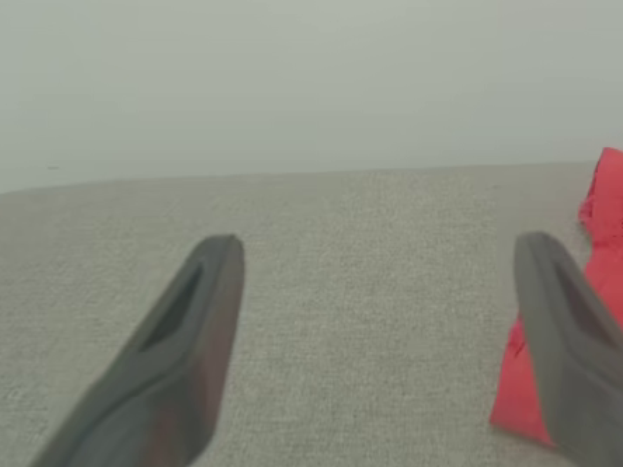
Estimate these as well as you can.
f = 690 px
[request] distance camera point 612,466
[reply] 0.071 m
[request] How much extra distance from the camera does point 236,152 have compared with point 156,206?
[reply] 0.234 m
[request] What's the z-distance of point 24,232 from the camera?
[reply] 0.484 m
[request] Point 253,87 and point 119,421: which is further from the camera?
[reply] point 253,87
